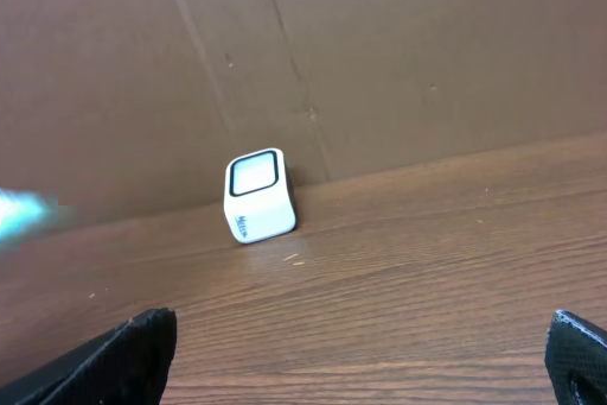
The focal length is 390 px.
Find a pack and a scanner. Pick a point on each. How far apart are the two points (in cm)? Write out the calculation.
Pack: at (7, 213), depth: about 80.1 cm
Scanner: at (257, 196), depth: about 51.8 cm
Difference in the image plane: about 60.4 cm
Depth difference = 80.1 - 51.8 = 28.3 cm
Total distance = sqrt(difference in the image plane^2 + depth difference^2) = sqrt(60.4^2 + 28.3^2) = 66.7 cm
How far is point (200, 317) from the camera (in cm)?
41.6
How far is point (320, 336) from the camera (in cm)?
34.9
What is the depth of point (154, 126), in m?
0.659
